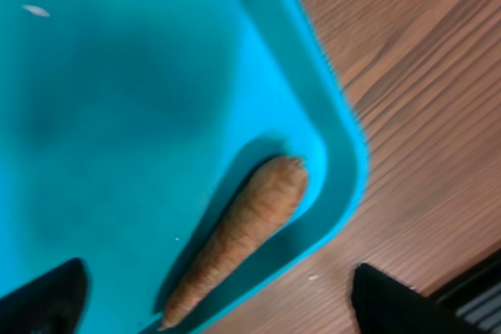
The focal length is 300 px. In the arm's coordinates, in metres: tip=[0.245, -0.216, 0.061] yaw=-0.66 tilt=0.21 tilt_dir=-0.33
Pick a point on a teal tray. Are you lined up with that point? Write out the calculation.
Teal tray: at (111, 106)
Spot straight below the gripper: (194, 183)
Gap right in the image ~ -0.036 m
Gap up in the image ~ 0.042 m
Image right, in the arm's axes = (cos(yaw), sin(yaw)) = (cos(-0.66), sin(-0.66)) = (0.790, -0.613)
Image up, in the arm's axes = (-sin(yaw), cos(yaw)) = (0.613, 0.790)
Move = gap right * image right + gap up * image up = -0.036 * (0.790, -0.613) + 0.042 * (0.613, 0.790) = (-0.003, 0.055) m
Target = tip + move = (0.245, -0.216) + (-0.003, 0.055) = (0.242, -0.161) m
Distance to move = sqrt((-0.003)**2 + 0.055**2) = 0.055 m
Lined up (within 0.02 m)? 0.055 >= 0.02, so no
